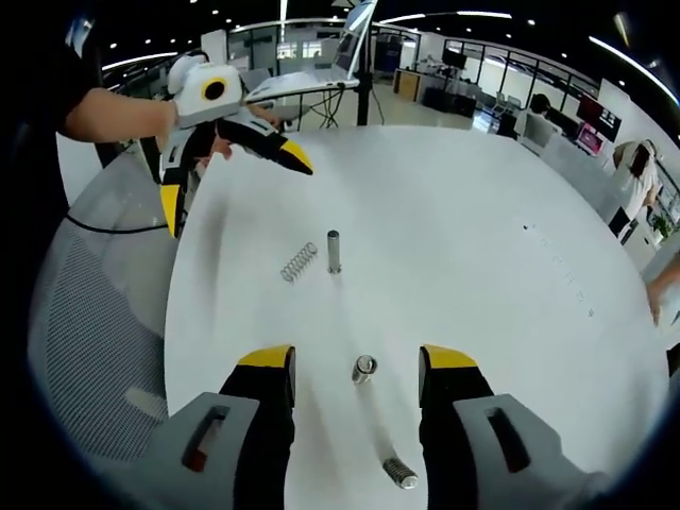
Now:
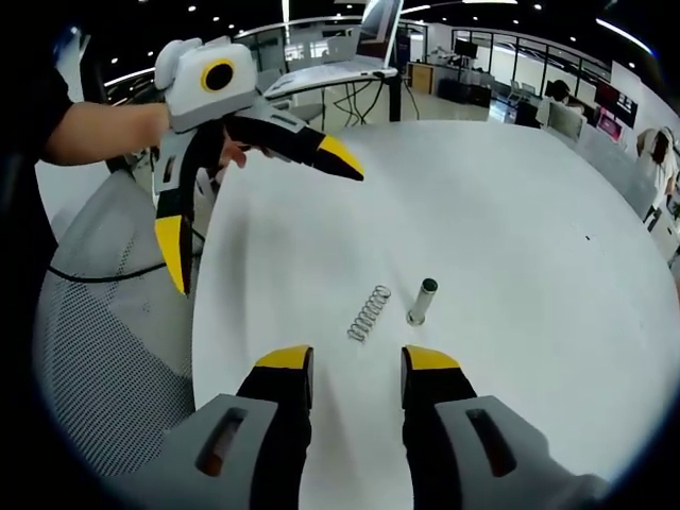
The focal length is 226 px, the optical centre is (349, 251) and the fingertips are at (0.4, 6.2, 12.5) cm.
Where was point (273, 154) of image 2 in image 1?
[249, 151]
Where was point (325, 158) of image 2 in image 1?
[286, 157]
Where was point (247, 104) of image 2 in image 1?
[233, 111]
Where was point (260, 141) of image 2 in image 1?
[240, 140]
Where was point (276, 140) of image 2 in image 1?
[252, 141]
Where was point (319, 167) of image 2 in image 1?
[282, 163]
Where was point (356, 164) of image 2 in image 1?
[309, 162]
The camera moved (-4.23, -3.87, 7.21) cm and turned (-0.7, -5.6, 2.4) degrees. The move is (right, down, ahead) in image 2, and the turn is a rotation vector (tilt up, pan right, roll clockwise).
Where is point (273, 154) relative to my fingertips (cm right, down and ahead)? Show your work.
Match in image 1: (249, 151)
Lens distortion: too large to triangulate
Depth ≈ 17.8 cm
Right of the camera ≈ -6.7 cm
Down from the camera ≈ -8.5 cm
From the fingertips = (right, down, depth) − fingertips = (-6.7, -8.5, 17.8) − (0.4, 6.2, 12.5) = (-7.1, -14.7, 5.3) cm
Would closing now pinch that exact spot? no
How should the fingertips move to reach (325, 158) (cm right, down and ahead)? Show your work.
Match in image 1: (286, 157)
Lens distortion: too large to triangulate
Depth ≈ 15.4 cm
Right of the camera ≈ -1.7 cm
Down from the camera ≈ -6.7 cm
From the fingertips = (right, down, depth) − fingertips = (-1.7, -6.7, 15.4) − (0.4, 6.2, 12.5) = (-2.1, -12.9, 2.9) cm
Would closing now pinch that exact spot? no
